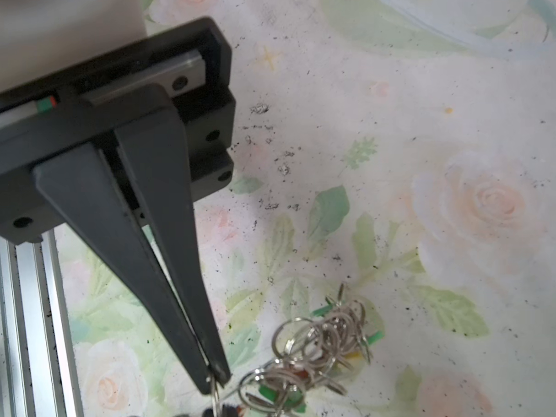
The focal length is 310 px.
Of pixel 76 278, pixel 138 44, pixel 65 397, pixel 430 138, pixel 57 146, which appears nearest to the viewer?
pixel 57 146

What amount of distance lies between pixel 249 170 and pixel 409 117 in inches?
5.98

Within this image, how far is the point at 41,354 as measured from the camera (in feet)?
0.783

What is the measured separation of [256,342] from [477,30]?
13.47 inches

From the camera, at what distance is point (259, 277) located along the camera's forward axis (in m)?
0.265

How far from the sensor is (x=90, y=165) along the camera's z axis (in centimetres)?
8.0

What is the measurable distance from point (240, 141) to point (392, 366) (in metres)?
0.226

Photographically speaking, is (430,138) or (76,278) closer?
(76,278)

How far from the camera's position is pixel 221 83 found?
0.119m

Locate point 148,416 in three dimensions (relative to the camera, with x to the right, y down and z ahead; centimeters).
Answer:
(-10.6, 16.0, 22.2)

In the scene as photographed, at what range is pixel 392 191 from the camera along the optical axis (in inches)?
11.59

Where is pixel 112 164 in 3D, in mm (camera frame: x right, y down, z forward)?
(-51, -13, 89)

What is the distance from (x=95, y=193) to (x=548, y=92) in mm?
379

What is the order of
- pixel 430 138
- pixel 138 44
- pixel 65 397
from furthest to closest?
pixel 430 138 → pixel 65 397 → pixel 138 44

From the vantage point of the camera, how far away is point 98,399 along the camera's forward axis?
226 mm

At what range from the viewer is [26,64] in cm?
8.1

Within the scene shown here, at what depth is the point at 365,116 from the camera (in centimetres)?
32.3

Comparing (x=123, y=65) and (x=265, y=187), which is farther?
(x=265, y=187)

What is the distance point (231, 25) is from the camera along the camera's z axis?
14.67 inches

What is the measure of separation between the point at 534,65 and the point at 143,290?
387 mm

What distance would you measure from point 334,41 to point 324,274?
231mm

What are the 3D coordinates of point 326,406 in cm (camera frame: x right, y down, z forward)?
(3.6, 14.1, 23.0)
